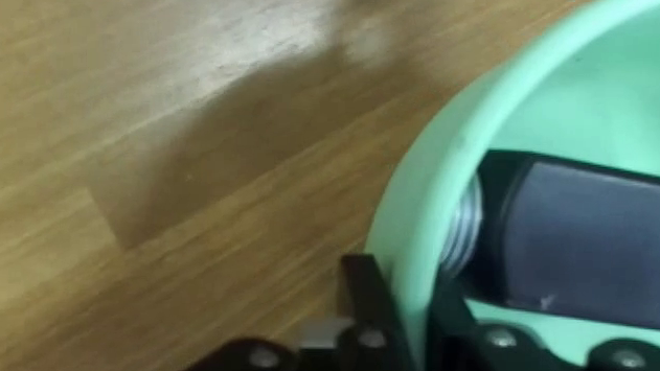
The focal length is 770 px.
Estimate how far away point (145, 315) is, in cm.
20.0
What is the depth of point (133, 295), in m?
0.199
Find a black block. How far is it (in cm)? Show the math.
Pixel: (607, 244)
Edge pixels: (571, 317), (600, 166)
Apparent span = √((600 − 571)² + (317 − 166)²) = 154 px
Physical span ≈ 3.3 cm
Distance = focal length × physical span / apparent span = 770 × 3.3 / 154 = 16.5 cm
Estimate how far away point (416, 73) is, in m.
0.229
